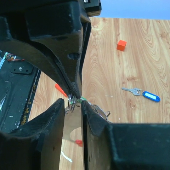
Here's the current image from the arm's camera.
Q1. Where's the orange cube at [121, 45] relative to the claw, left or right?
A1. Right, as far as I can tell.

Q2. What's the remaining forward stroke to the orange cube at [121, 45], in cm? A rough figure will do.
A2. I'd say 35cm.

